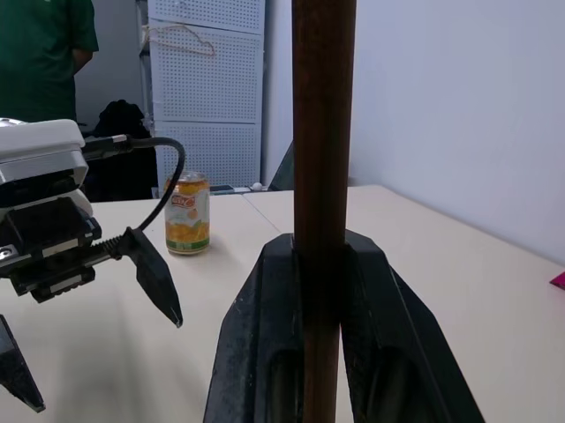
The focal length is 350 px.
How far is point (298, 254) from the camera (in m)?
0.08
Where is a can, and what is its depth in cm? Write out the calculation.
Location: (187, 209)
Endpoints: (187, 172), (187, 254)
Span in pixels = 254 − 172 = 82 px
Real span ≈ 11.3 cm
Distance from the camera = focal length × real span / span in pixels = 350 × 11.3 / 82 = 48.2 cm
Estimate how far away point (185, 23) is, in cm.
125.2
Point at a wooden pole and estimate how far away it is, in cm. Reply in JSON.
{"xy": [322, 22], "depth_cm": 6.5}
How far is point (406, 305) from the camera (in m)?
0.07
